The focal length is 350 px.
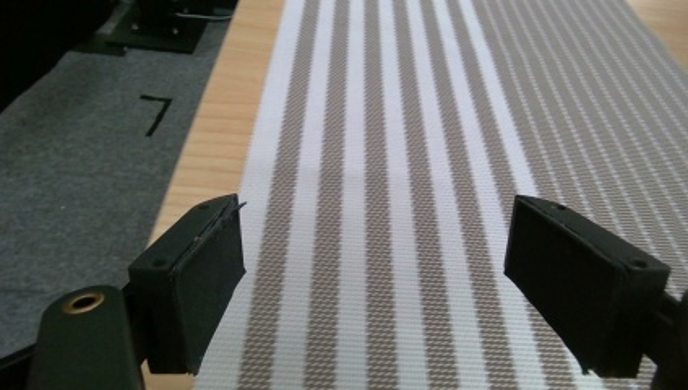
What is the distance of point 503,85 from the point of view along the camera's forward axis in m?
0.227

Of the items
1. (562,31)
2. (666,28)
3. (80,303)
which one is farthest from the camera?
(666,28)

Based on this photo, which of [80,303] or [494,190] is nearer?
[80,303]

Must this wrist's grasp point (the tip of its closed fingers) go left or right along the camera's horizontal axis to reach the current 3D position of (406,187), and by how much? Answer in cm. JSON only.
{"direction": "right", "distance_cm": 2.1}

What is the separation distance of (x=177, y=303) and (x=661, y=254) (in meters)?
0.210

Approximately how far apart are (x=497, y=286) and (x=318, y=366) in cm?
8.2

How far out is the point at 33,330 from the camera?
693 millimetres

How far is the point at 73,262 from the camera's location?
0.775 metres

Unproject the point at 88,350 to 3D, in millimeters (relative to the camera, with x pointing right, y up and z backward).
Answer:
(-37, -23, -51)

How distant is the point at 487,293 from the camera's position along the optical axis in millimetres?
148

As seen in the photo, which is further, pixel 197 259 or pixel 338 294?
pixel 338 294

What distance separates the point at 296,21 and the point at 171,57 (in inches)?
45.32

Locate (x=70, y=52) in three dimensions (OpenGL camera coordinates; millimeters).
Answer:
(-908, 473, -1164)

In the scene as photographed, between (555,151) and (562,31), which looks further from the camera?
(562,31)

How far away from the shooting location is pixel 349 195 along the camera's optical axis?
16.8 centimetres

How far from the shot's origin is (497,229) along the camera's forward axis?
166 mm

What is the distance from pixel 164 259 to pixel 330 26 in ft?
0.739

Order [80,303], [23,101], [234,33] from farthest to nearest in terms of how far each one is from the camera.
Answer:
[23,101]
[234,33]
[80,303]

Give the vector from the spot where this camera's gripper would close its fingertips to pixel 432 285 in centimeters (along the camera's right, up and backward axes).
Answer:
(2.7, -3.1, -3.5)

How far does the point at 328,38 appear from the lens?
0.788 feet

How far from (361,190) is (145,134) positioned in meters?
1.020

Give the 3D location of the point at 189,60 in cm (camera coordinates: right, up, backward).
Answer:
(-52.5, 45.7, -119.7)

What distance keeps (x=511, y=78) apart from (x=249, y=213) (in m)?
0.191

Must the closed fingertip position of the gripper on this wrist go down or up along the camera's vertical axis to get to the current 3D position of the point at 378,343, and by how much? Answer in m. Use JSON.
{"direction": "down", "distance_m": 0.050}

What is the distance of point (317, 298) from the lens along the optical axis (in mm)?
140

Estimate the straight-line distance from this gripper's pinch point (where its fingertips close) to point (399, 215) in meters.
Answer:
0.056

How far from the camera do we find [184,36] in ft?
4.068
